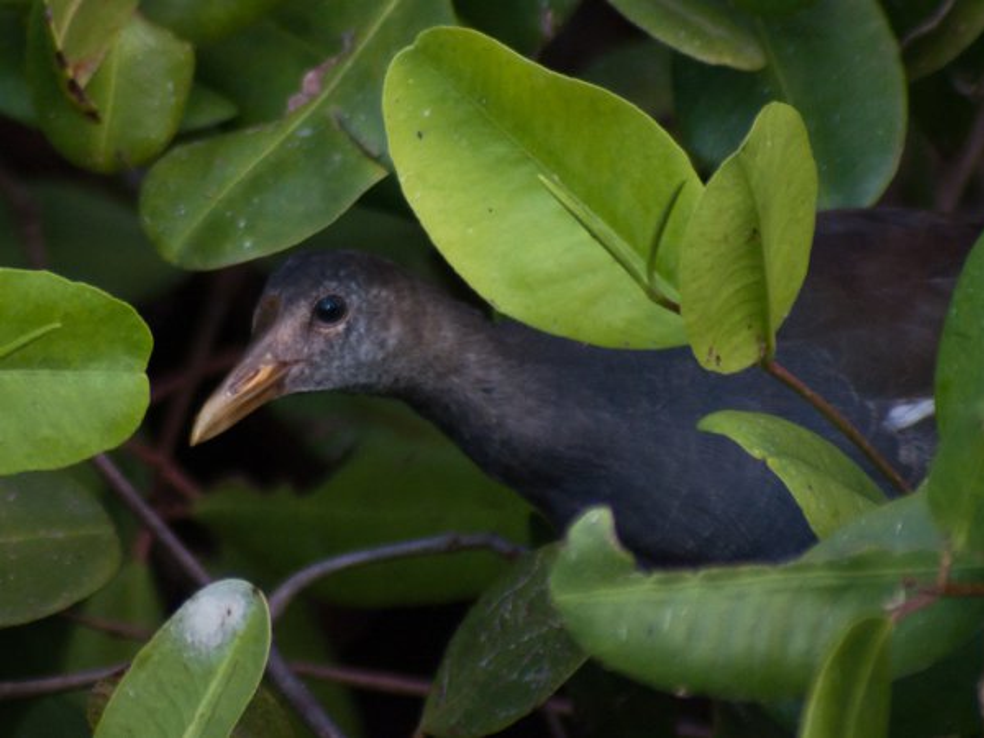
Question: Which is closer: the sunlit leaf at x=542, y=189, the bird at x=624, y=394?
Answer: sunlit leaf

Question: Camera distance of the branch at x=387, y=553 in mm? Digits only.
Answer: 837

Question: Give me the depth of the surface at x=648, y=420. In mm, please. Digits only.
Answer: 875

